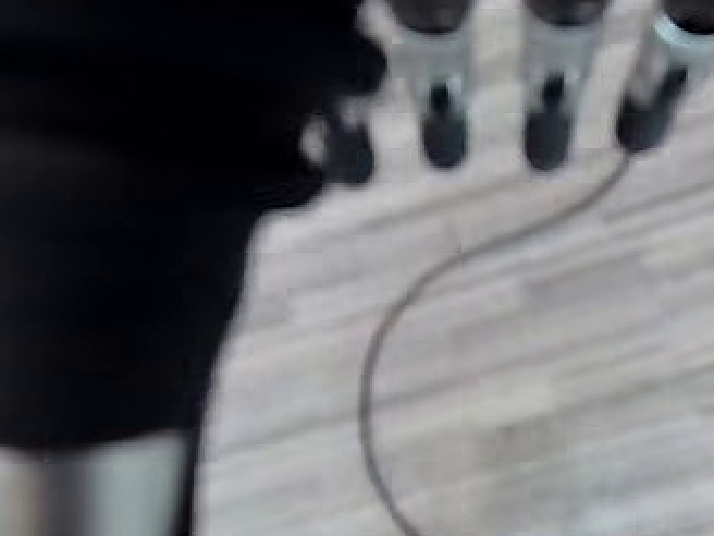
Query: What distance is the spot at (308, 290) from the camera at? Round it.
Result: ~0.68 m
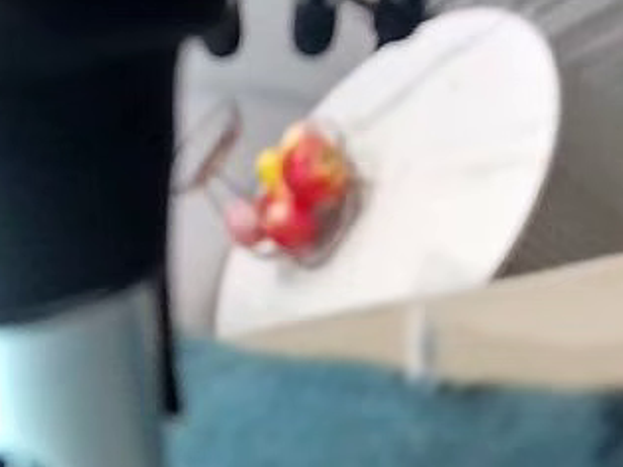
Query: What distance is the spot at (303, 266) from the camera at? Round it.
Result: ~0.75 m
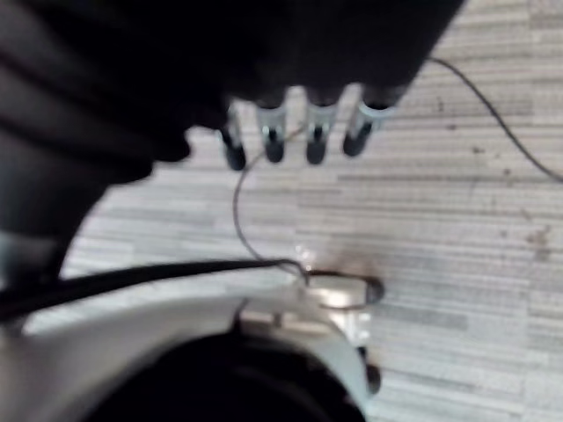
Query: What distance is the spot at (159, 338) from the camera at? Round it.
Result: ~0.12 m
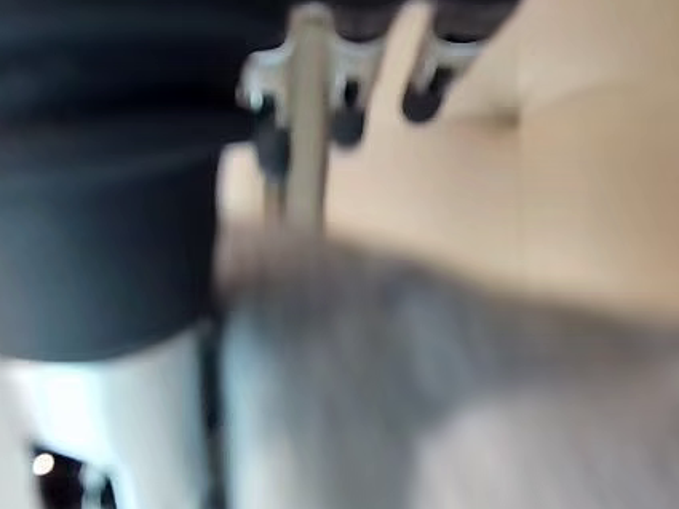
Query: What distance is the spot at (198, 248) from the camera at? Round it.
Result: ~0.06 m
